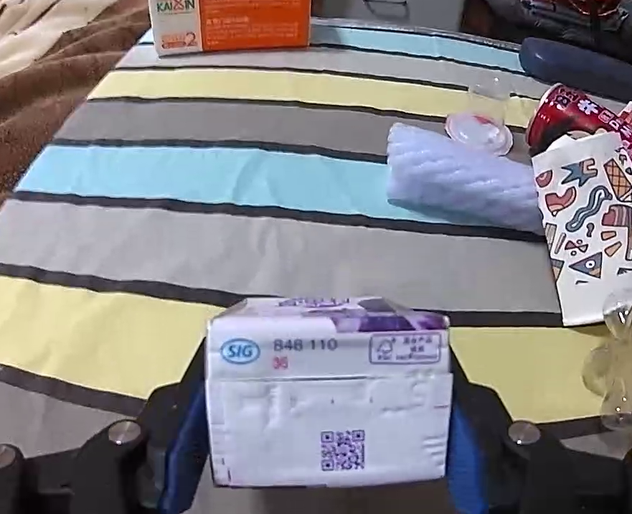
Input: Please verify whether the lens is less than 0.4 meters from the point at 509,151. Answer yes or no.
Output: Yes.
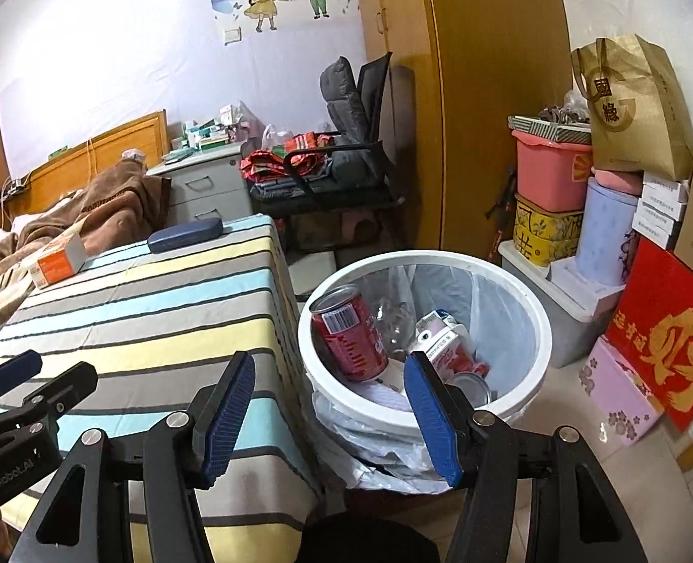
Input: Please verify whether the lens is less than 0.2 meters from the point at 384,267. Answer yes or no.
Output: No.
